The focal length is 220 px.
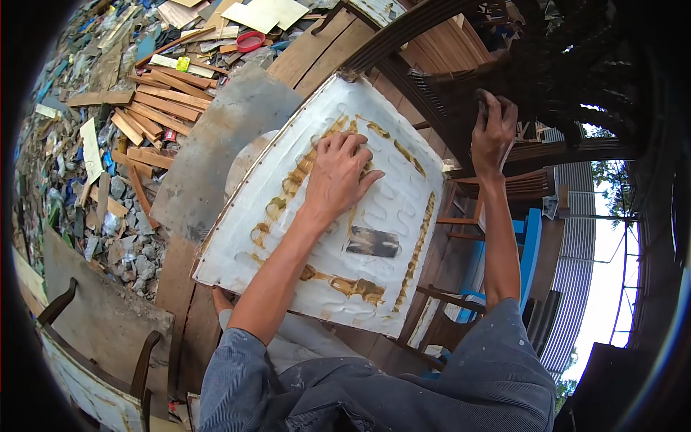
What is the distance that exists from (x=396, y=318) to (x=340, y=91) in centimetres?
51.3

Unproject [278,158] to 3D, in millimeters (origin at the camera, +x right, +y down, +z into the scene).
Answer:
(-113, -82, 324)

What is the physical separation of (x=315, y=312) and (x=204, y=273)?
20.5 cm

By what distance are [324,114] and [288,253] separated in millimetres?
237

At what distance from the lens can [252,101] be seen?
0.639 metres

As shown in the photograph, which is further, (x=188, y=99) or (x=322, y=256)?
(x=188, y=99)

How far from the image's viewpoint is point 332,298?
0.380 metres

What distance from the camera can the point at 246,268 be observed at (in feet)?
0.972

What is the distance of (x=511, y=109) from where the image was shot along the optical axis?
9.63 inches

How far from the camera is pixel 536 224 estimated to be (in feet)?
6.383

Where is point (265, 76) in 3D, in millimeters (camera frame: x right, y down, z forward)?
(-316, -495, 659)

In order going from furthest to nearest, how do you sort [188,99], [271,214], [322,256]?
1. [188,99]
2. [322,256]
3. [271,214]

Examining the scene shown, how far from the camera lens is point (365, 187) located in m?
0.359

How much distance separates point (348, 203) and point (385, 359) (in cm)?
192.2

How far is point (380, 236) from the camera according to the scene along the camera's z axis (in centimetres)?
41.4

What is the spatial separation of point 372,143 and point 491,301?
368 millimetres

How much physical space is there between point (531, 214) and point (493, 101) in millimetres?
2679

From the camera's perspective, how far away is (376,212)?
415mm

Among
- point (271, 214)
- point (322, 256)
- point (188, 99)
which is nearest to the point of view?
point (271, 214)

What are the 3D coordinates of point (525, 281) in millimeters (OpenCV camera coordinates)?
(1915, 773, 1783)

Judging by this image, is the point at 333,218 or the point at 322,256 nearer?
the point at 333,218

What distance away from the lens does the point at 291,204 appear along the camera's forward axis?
1.086 feet

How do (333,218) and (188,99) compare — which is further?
(188,99)
